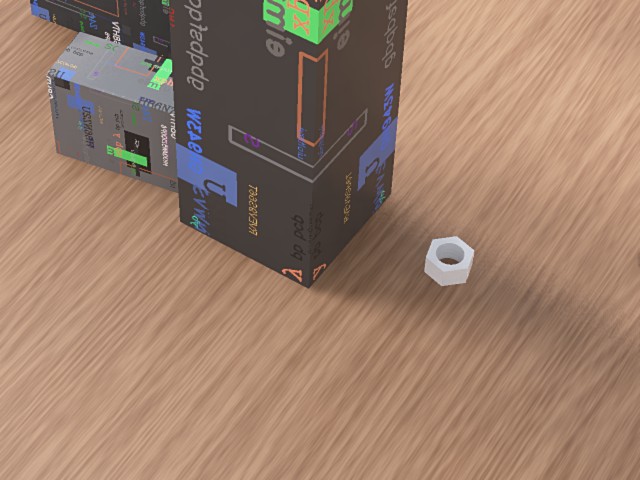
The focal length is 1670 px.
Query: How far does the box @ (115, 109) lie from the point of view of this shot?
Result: About 75.0 centimetres from the camera.
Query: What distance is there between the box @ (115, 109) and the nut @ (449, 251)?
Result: Roughly 16.3 centimetres.
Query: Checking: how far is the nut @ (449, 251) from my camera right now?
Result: The camera is 75.1 centimetres from the nut @ (449, 251).
